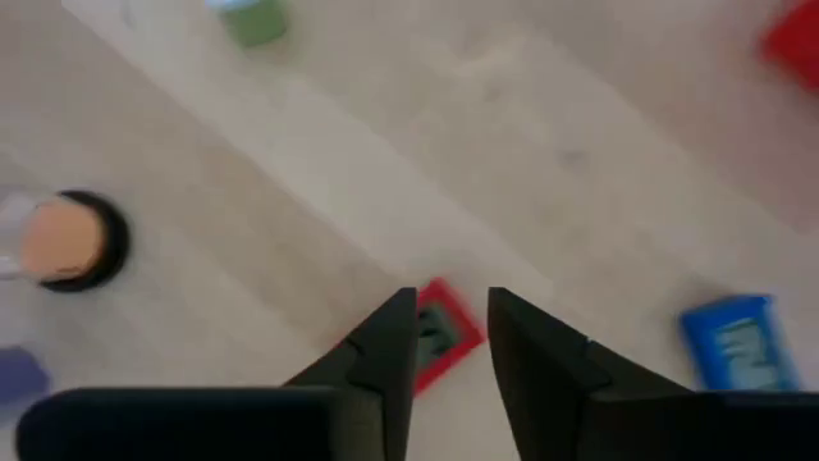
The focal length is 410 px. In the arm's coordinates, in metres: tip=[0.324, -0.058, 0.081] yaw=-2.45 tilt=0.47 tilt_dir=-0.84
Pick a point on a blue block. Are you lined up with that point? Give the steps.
Blue block: pixel (730, 327)
Going straight down, the gripper lands at: (438, 292)
Error right in the picture ≈ 0.131 m
Error up in the picture ≈ -0.015 m
Picture right, in the arm's axes = (cos(yaw), sin(yaw)) = (cos(-2.45), sin(-2.45)) = (-0.770, -0.638)
Picture up, in the arm's axes = (-sin(yaw), cos(yaw)) = (0.638, -0.770)
Move = error right · picture right + error up · picture up = 0.131 · (-0.770, -0.638) + (-0.015) · (0.638, -0.770) = (-0.110, -0.072) m
Goal = tip + move = (0.324, -0.058) + (-0.110, -0.072) = (0.214, -0.130) m
Distance to move = √((-0.110)² + (-0.072)²) = 0.131 m
Lined up (within 0.02 m)? 0.131 ≥ 0.02, so no
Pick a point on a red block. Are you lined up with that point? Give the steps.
Red block: pixel (791, 40)
Going straight down, the gripper lands at: (438, 292)
Error right in the picture ≈ 0.170 m
Error up in the picture ≈ 0.120 m
Picture right, in the arm's axes = (cos(yaw), sin(yaw)) = (cos(-2.45), sin(-2.45)) = (-0.770, -0.638)
Picture up, in the arm's axes = (-sin(yaw), cos(yaw)) = (0.638, -0.770)
Move = error right · picture right + error up · picture up = 0.170 · (-0.770, -0.638) + 0.120 · (0.638, -0.770) = (-0.054, -0.201) m
Goal = tip + move = (0.324, -0.058) + (-0.054, -0.201) = (0.270, -0.259) m
Distance to move = √((-0.054)² + (-0.201)²) = 0.208 m
Lined up (within 0.02 m)? 0.208 ≥ 0.02, so no
